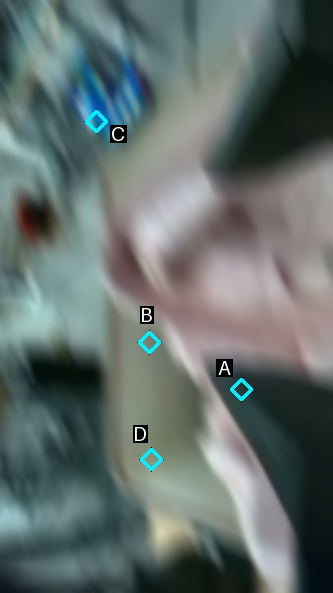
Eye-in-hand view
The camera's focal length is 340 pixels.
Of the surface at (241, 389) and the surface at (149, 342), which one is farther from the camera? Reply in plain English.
The surface at (149, 342), by depth.
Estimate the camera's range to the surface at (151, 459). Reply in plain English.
Depth: 29.8 cm.
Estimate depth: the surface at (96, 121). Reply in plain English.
I'd say 275.2 cm.
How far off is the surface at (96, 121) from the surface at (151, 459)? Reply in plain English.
Looks like 295.8 cm.
